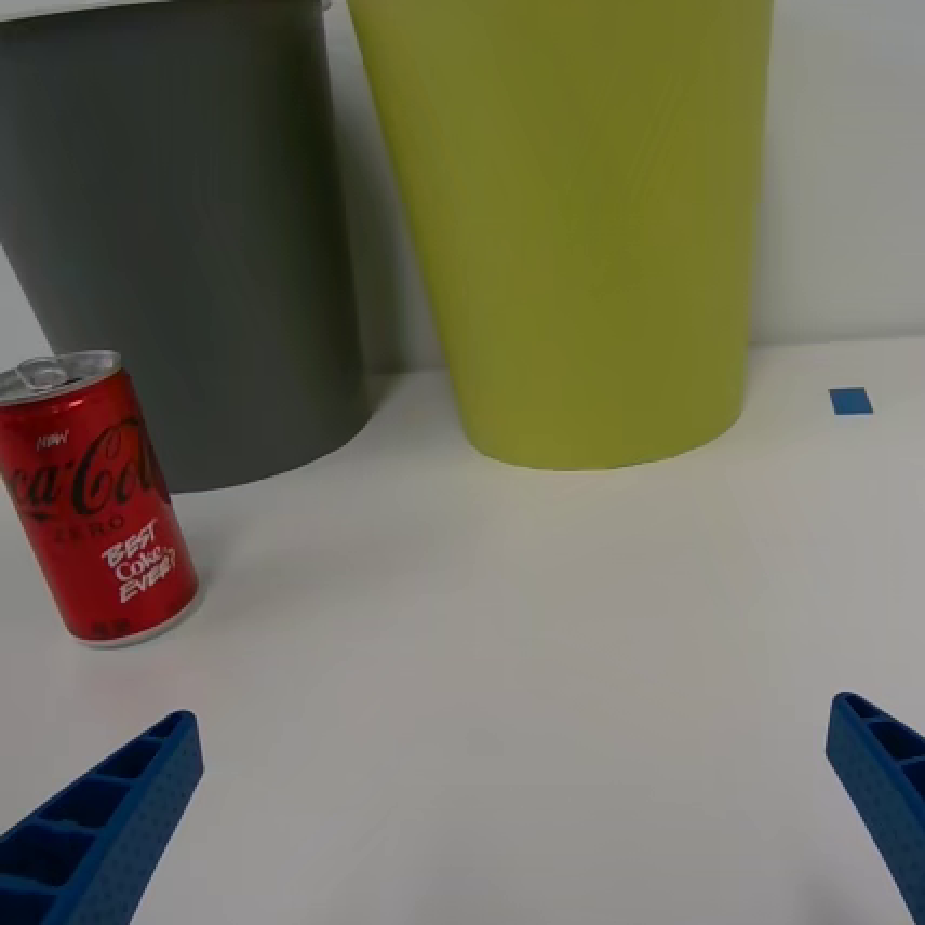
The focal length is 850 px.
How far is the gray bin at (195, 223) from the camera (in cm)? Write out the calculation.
True span ≈ 22.8 cm
Opposite edges: (147, 4), (207, 488)
Apparent span = √((207 - 147)² + (488 - 4)²) = 488 px
Distance from the camera = focal length × true span / apparent span = 850 × 22.8 / 488 = 39.7 cm
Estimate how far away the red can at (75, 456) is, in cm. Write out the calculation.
True span ≈ 11.0 cm
Opposite edges: (43, 359), (135, 636)
Apparent span = √((135 - 43)² + (636 - 359)²) = 292 px
Distance from the camera = focal length × true span / apparent span = 850 × 11.0 / 292 = 32.0 cm
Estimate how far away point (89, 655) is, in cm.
32.5
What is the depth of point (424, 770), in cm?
24.9
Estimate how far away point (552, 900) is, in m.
0.204
